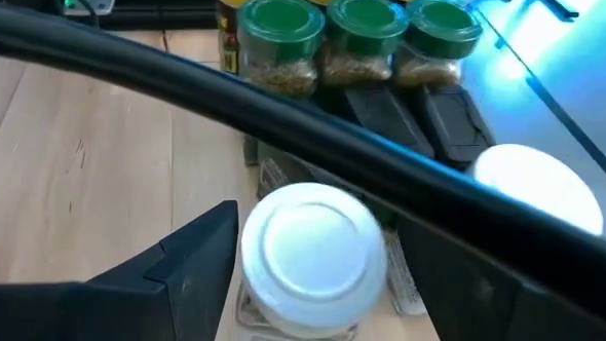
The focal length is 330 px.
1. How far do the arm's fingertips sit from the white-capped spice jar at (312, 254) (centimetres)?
2.0 centimetres
